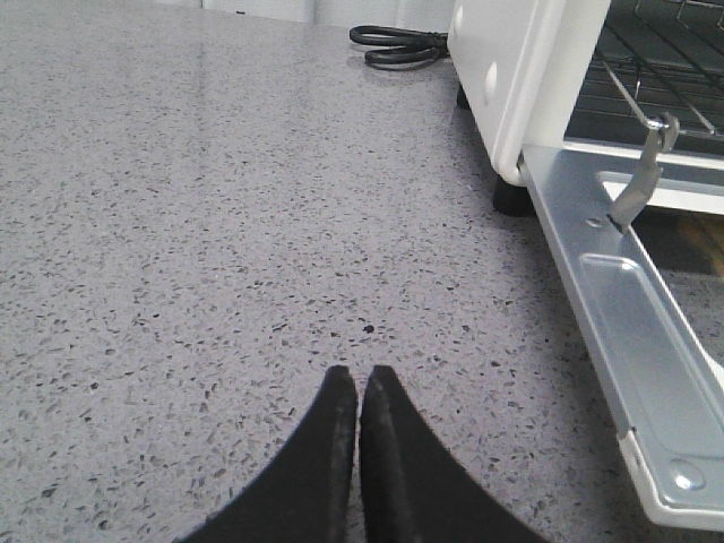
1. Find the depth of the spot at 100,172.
About 26.8 centimetres
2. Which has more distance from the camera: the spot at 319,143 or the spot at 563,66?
The spot at 319,143
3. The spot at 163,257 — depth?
About 22.0 centimetres
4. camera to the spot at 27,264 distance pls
About 20.8 centimetres
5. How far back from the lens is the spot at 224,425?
About 16.0 centimetres
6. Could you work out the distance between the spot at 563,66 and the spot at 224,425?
About 18.0 centimetres
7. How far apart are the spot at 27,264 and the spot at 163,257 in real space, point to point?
About 4.7 centimetres
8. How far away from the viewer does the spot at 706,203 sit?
About 22.5 centimetres
